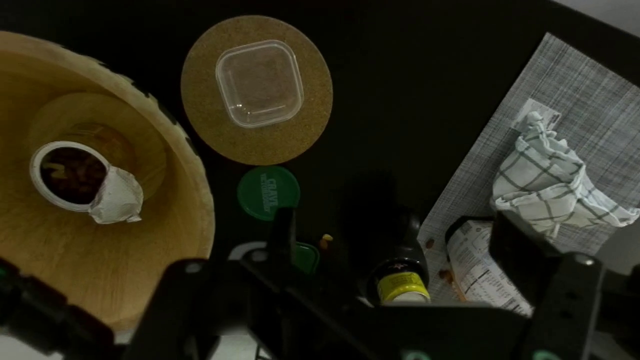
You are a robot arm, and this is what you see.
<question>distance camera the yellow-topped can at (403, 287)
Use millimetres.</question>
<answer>approximately 418 millimetres</answer>
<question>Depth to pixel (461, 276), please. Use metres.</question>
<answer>approximately 0.520 metres</answer>
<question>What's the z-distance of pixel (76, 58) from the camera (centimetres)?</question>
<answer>approximately 27.9 centimetres</answer>
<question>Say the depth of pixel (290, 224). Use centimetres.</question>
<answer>approximately 13.8 centimetres</answer>
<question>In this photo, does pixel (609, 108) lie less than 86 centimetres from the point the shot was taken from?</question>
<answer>yes</answer>
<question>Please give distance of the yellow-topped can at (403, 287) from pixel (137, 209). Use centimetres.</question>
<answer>approximately 31.5 centimetres</answer>
